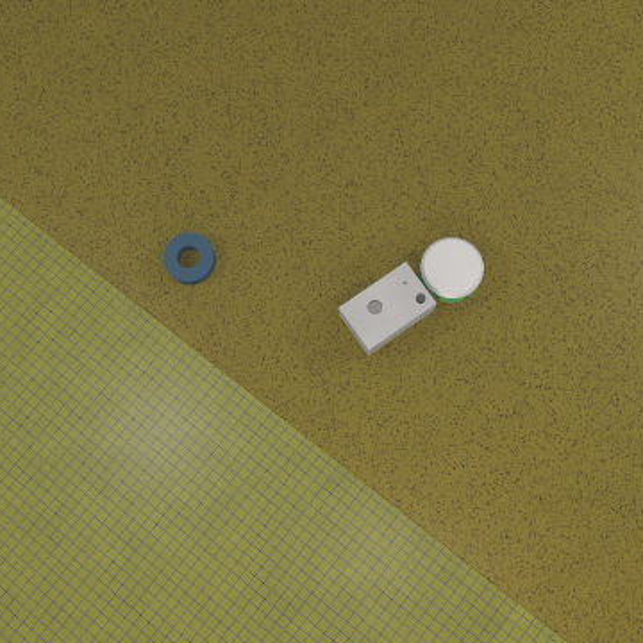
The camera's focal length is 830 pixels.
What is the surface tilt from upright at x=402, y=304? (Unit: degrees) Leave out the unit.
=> 90
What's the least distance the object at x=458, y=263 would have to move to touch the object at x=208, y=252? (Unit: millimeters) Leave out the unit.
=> 284
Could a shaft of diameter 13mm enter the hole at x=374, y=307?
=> yes
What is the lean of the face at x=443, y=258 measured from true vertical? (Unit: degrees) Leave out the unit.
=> 90
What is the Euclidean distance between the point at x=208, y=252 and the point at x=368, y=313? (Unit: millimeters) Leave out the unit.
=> 241
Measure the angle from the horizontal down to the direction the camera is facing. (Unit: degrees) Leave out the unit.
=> 79
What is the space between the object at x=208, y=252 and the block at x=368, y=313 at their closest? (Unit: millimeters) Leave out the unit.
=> 187
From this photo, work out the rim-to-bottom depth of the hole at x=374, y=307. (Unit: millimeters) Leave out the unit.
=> 12
